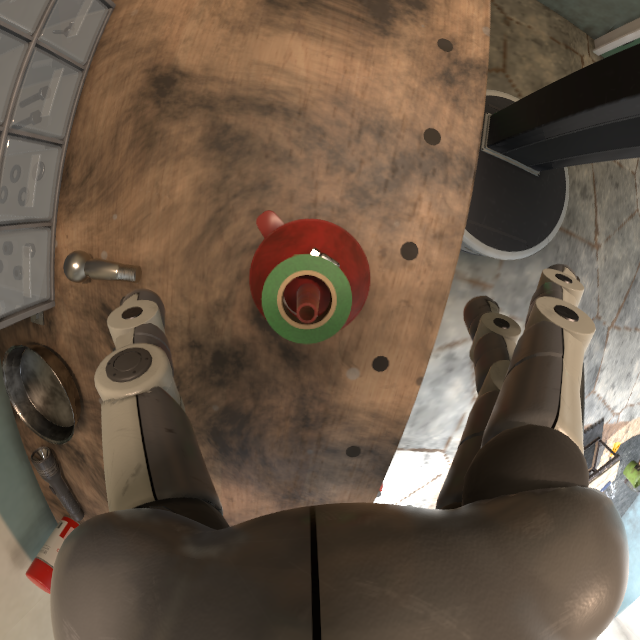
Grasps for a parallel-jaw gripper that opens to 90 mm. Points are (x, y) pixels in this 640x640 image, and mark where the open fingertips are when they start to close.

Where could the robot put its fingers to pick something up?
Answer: [[106, 247], [108, 288]]

